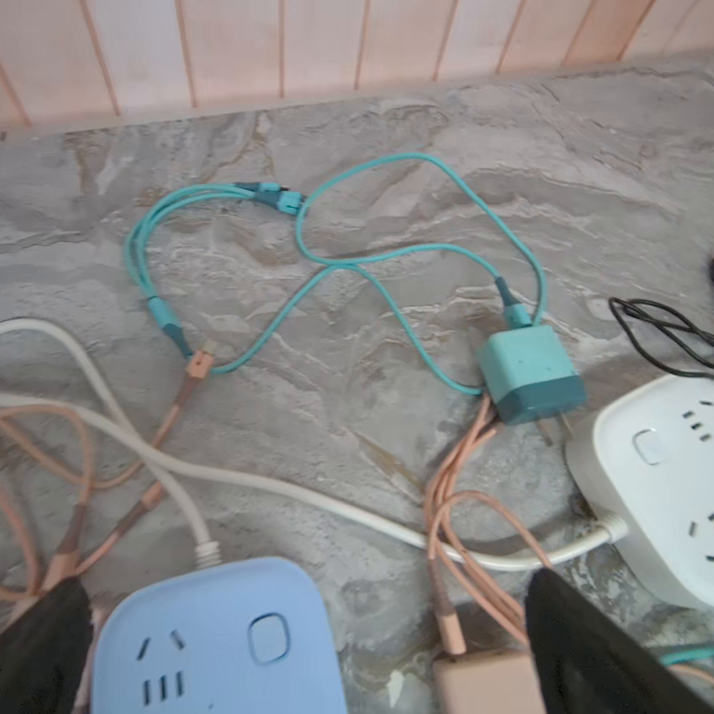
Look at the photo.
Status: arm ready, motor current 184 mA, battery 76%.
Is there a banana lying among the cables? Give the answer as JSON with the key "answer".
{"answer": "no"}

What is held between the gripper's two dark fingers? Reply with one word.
Nothing

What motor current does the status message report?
The reported motor current is 184 mA.

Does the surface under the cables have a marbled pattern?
Yes, it does.

Tell me which of the white socket block seen at (694, 485) and the blue socket block seen at (221, 650) is more distant from the lens.
The white socket block.

The teal plug seen at (532, 376) — how wide is it in reality, in cm?
4.7 centimetres.

please estimate depth for the tan plug seen at (489, 683)
(Unit: cm)
18.7 centimetres.

